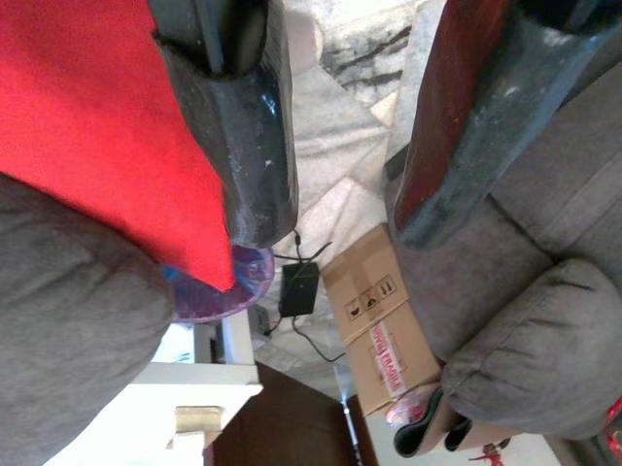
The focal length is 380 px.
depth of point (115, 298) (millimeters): 239
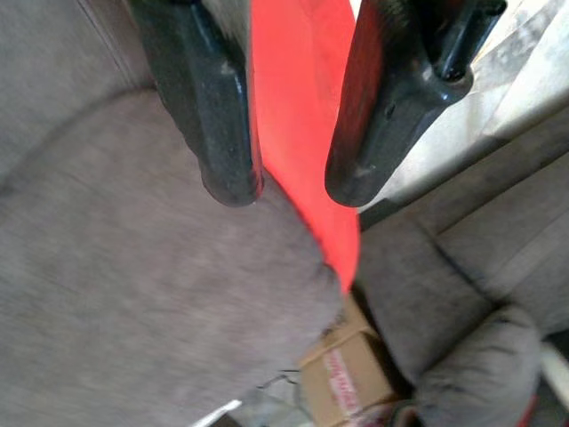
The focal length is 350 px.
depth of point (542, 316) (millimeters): 816
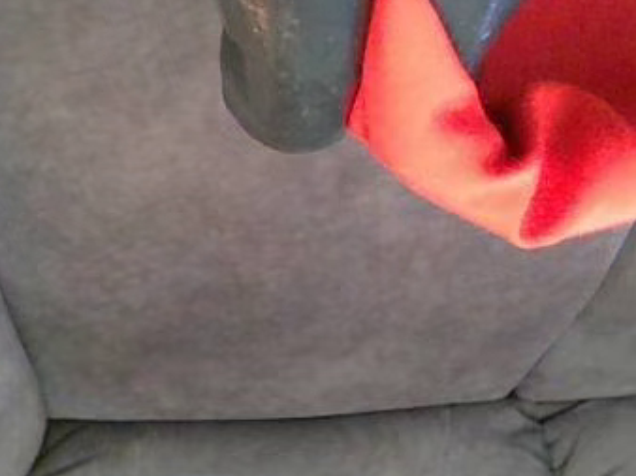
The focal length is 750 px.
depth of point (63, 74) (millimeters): 422
